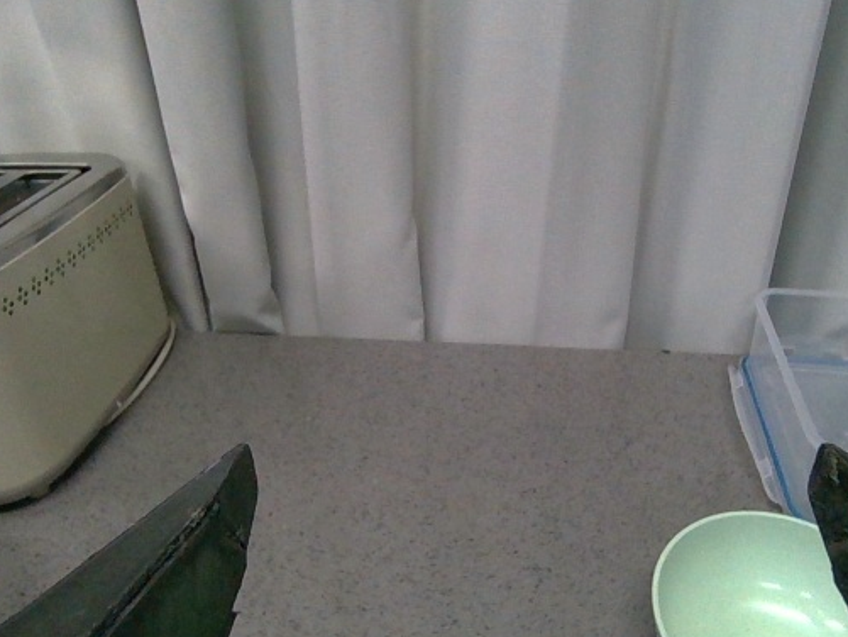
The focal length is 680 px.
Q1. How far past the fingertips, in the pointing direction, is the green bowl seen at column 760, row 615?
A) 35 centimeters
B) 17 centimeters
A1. B

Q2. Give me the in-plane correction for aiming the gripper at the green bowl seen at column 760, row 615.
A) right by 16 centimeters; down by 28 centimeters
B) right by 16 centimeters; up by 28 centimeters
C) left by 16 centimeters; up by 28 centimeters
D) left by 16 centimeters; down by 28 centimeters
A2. A

